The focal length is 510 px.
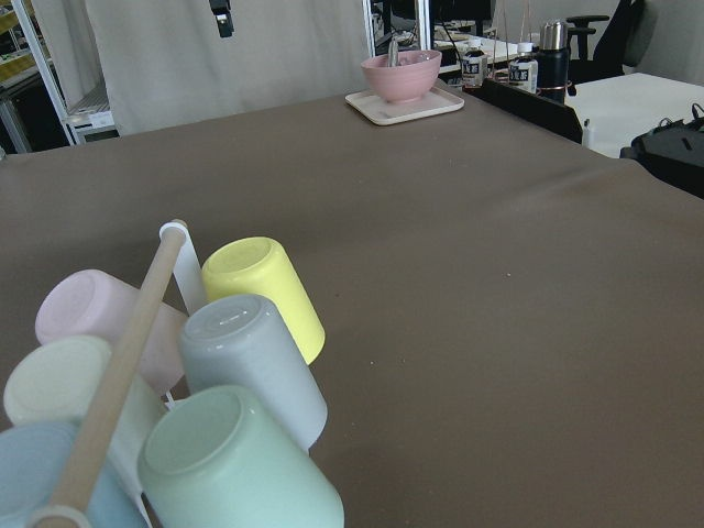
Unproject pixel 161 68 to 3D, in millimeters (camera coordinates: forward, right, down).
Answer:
(1848, -699, -704)

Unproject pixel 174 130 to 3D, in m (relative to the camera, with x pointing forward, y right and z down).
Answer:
(1.346, -0.474, -0.350)

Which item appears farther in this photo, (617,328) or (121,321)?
(617,328)

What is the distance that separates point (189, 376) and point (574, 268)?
434 millimetres

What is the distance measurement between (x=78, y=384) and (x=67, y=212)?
78.4 cm

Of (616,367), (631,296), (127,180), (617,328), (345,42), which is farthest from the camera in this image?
(345,42)

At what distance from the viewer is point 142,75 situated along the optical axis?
1845 mm

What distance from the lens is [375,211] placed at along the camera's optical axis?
2.467 feet

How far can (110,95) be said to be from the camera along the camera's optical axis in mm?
1851

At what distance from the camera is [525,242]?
0.617 m

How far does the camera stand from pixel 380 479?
0.368m

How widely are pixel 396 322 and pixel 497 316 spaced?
10.1cm

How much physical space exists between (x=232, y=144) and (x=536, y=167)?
2.215ft

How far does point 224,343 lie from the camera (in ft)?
0.880

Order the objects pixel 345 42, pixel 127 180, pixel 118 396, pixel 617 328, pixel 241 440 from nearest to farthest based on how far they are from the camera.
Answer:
pixel 241 440 → pixel 118 396 → pixel 617 328 → pixel 127 180 → pixel 345 42

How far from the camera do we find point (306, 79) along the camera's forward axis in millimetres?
1947

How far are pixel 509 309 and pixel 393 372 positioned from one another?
0.142 m

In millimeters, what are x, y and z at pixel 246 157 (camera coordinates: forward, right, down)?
(1055, -221, -217)

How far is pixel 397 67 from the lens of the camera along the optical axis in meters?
1.164

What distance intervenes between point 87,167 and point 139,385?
1.047 metres

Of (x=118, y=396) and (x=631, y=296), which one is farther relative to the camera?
(x=631, y=296)

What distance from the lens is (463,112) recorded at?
3.672ft

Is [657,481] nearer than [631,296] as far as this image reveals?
Yes
